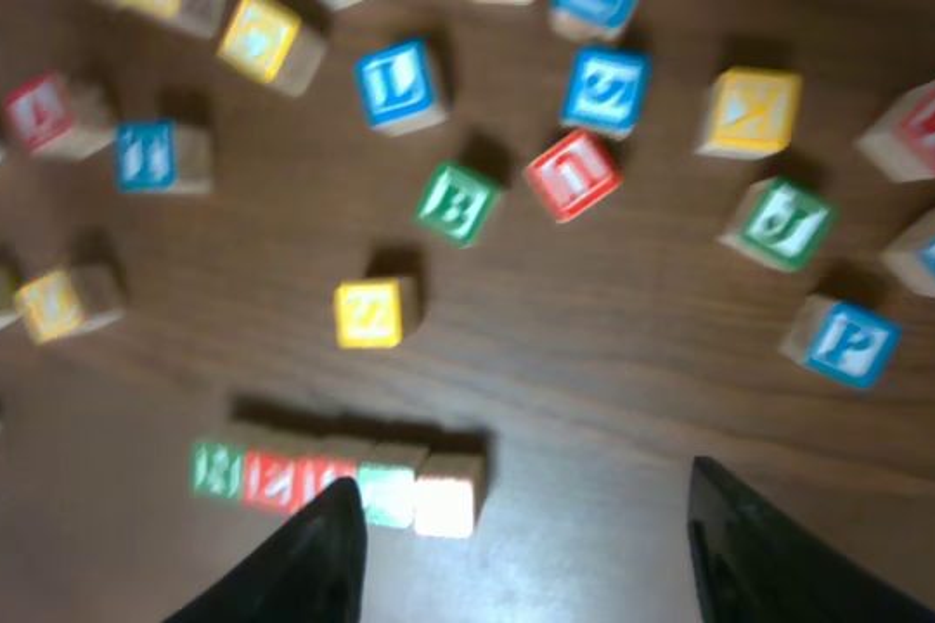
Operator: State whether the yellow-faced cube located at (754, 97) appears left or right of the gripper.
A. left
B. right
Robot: B
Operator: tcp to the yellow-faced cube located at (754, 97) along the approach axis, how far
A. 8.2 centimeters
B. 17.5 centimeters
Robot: B
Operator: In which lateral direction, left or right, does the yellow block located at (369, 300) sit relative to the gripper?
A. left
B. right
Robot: A
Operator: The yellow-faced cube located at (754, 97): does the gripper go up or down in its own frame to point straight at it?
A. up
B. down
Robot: A
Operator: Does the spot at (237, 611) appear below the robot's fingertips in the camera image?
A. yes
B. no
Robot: A
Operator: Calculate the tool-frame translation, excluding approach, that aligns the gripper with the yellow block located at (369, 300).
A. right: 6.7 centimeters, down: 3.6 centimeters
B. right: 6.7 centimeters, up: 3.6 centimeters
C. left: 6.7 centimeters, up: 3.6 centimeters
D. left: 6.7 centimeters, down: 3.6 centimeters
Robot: D
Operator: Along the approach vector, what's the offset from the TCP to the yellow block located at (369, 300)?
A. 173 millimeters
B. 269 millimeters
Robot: A
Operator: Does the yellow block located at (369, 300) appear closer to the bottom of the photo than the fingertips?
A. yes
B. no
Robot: B
